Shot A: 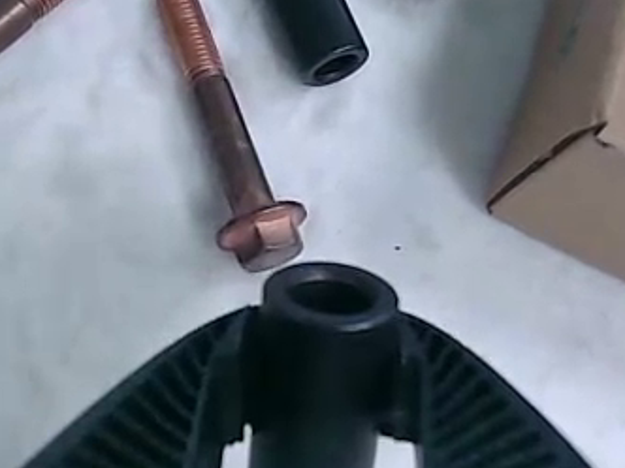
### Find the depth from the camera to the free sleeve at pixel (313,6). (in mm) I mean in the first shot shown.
201 mm

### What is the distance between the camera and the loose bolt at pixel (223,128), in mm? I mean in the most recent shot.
194 mm

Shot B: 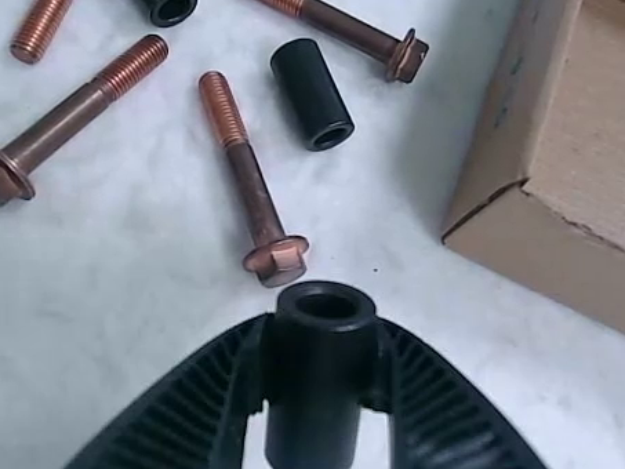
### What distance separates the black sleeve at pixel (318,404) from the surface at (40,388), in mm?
89 mm

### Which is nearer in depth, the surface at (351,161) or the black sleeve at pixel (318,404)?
The black sleeve at pixel (318,404)

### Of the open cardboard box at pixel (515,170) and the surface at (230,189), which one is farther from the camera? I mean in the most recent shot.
The surface at (230,189)

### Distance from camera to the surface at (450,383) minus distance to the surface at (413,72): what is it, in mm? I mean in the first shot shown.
-107 mm

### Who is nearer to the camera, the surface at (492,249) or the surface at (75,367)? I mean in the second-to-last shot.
The surface at (75,367)

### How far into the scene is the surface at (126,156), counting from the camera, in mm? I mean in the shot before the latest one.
195 mm

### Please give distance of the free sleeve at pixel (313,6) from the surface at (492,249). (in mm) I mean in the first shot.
74 mm

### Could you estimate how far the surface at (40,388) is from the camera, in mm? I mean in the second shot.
170 mm

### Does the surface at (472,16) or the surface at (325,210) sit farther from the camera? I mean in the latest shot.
The surface at (472,16)

